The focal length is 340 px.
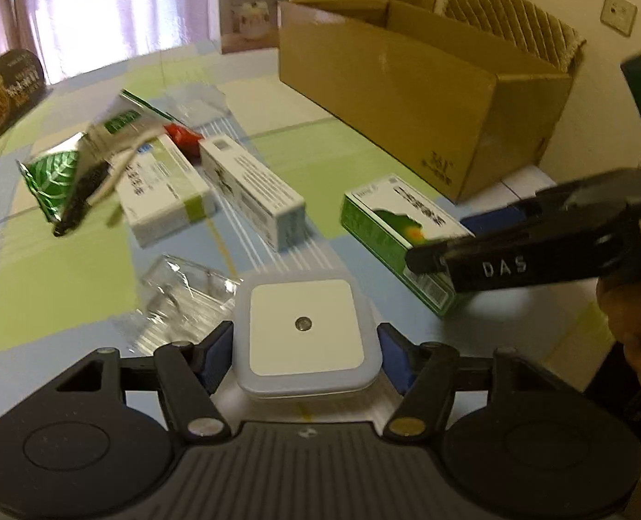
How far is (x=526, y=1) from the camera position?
53.3 centimetres

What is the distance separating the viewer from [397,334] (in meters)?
0.129

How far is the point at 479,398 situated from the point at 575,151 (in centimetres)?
83.0

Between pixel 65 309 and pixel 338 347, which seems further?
pixel 65 309

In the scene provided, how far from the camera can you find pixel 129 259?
0.230m

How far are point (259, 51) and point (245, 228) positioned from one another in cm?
45.6

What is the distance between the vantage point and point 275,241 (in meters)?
0.241

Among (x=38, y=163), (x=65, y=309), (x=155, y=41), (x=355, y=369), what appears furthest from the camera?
(x=155, y=41)

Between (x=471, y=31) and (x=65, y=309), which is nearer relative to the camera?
(x=65, y=309)

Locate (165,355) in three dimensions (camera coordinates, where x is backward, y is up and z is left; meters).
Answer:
(-0.092, -0.028, 0.045)

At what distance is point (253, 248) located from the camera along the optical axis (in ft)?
0.811

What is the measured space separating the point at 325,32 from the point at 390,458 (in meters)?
0.381

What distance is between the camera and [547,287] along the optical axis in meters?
0.244

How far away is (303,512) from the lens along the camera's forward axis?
0.136 ft

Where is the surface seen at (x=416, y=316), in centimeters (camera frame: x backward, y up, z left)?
(-22.1, -3.8, -6.4)

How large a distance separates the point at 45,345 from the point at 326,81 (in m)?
0.376

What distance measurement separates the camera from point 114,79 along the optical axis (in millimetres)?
465

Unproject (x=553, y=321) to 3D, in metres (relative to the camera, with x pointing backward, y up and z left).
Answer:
(-0.222, -0.050, -0.182)

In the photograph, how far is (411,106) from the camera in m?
0.293

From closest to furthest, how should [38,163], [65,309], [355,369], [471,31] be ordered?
[355,369] → [65,309] → [38,163] → [471,31]

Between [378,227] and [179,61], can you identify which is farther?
[179,61]

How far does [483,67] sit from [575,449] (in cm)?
48.7

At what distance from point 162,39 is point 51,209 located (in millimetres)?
1143
